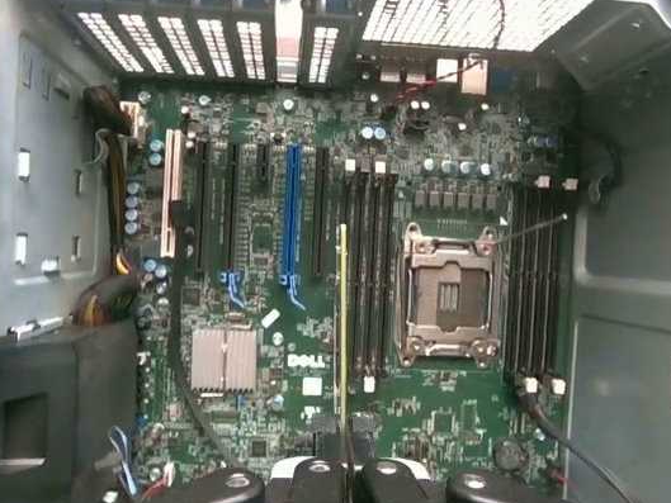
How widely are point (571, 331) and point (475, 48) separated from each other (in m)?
0.212

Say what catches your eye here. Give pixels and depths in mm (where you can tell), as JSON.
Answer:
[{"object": "empty processor socket", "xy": [452, 293], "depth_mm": 364}, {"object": "ram", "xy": [344, 332]}, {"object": "green motherboard", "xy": [275, 394], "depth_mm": 353}]

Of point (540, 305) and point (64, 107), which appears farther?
point (540, 305)

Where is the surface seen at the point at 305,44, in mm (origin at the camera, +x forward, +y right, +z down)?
(284, -17, -117)

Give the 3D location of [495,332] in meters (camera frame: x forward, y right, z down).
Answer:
(0.366, 0.116, 0.059)

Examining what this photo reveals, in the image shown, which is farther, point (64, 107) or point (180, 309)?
point (180, 309)

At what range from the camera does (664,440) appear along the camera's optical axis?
0.918 ft

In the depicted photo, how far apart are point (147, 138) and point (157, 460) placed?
228mm

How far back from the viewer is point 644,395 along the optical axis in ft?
0.973

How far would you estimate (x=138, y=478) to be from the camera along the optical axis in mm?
344

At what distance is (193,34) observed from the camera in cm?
27.4

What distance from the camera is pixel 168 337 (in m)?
0.344

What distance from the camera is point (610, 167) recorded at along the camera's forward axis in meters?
0.341

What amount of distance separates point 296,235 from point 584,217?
0.211 metres

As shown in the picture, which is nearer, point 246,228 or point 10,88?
point 10,88

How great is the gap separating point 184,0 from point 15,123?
98 millimetres

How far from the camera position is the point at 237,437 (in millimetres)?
351

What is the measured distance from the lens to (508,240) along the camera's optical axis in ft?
1.158
